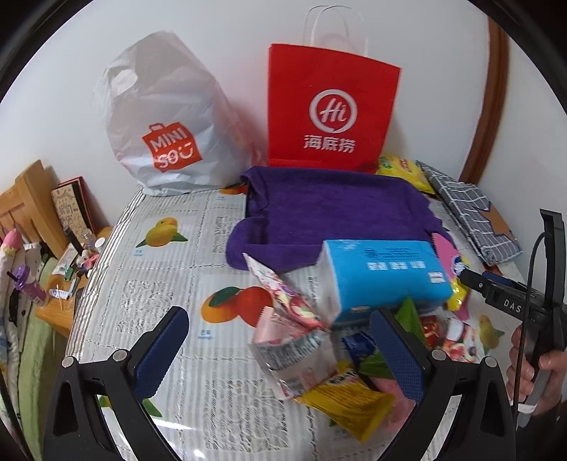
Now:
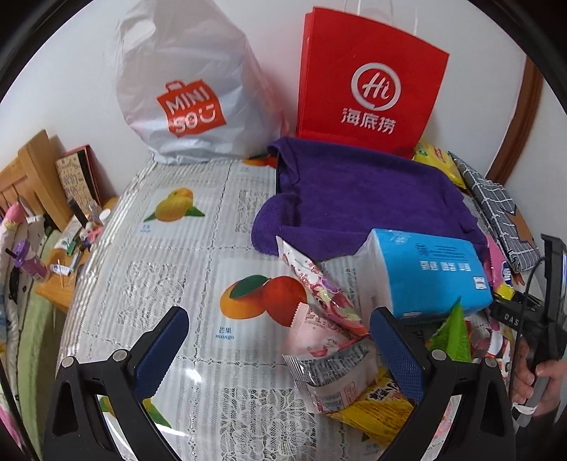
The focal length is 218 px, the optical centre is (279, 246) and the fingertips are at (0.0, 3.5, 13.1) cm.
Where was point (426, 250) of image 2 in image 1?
[375, 253]
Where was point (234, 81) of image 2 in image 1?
[206, 121]
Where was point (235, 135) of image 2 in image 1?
[211, 169]
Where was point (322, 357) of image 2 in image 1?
[278, 345]
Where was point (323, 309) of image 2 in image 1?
[285, 310]
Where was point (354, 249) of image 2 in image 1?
[314, 260]
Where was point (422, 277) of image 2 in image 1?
[370, 276]
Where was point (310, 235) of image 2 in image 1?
[274, 250]
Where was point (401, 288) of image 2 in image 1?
[349, 288]
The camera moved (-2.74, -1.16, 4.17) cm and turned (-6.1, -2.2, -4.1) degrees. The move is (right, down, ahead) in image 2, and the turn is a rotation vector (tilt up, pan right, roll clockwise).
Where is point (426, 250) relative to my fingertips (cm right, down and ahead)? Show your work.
In image 1: (375, 253)
Lens distortion: too large to triangulate
Depth: about 17.2 cm
Right of the camera: about 13.8 cm
Down from the camera: about 0.4 cm
From the fingertips = (right, down, depth) - fingertips = (13.8, 0.4, 17.2) - (0.0, 3.5, 13.1) = (13.8, -3.1, 4.1) cm
If I closed now, would that point be between the fingertips? no
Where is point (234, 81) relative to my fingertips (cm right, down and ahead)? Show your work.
In image 1: (206, 121)
Lens distortion: too large to triangulate
Depth: about 21.9 cm
Right of the camera: about -5.8 cm
Down from the camera: about -21.4 cm
From the fingertips = (right, down, depth) - fingertips = (-5.8, -21.4, 21.9) - (0.0, 3.5, 13.1) = (-5.8, -24.9, 8.8) cm
If I closed now, would that point be between the fingertips? no
